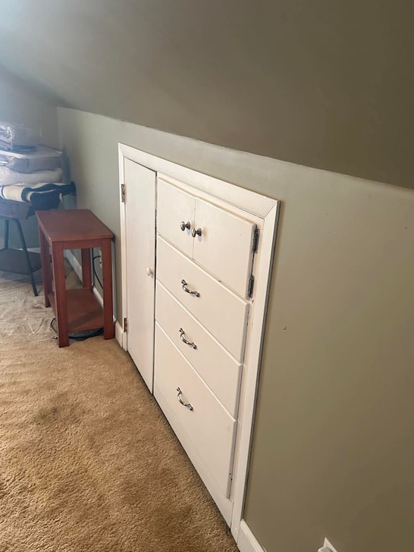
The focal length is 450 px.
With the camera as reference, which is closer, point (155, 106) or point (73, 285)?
point (155, 106)

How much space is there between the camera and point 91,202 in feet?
9.51

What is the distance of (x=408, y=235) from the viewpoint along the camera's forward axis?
77cm

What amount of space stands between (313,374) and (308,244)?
11.7 inches

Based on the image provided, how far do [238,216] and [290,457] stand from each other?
0.65 meters

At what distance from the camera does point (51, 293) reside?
2.96 metres

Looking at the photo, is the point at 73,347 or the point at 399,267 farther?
the point at 73,347

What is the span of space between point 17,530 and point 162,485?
50 centimetres

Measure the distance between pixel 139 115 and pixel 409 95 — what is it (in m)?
1.33

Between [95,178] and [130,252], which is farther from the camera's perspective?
[95,178]

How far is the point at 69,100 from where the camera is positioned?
105 inches

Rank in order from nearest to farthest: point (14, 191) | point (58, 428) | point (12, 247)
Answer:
point (58, 428) → point (14, 191) → point (12, 247)

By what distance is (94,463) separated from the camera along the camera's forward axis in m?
1.72

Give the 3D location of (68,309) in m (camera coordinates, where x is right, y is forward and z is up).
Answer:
(-0.86, 2.77, -0.21)

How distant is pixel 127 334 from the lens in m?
2.44

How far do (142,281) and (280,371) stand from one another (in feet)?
3.49

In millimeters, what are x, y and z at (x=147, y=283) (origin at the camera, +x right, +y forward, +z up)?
(-269, 2020, -36)

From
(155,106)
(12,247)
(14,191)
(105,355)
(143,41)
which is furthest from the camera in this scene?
(12,247)

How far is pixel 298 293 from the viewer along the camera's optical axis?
1.06 metres

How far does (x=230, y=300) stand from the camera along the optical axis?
4.38 ft

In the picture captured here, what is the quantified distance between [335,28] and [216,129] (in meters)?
0.66

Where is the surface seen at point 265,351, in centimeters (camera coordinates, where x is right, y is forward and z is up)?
(16, 121, -20)

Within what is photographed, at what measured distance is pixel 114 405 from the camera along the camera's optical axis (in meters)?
2.05
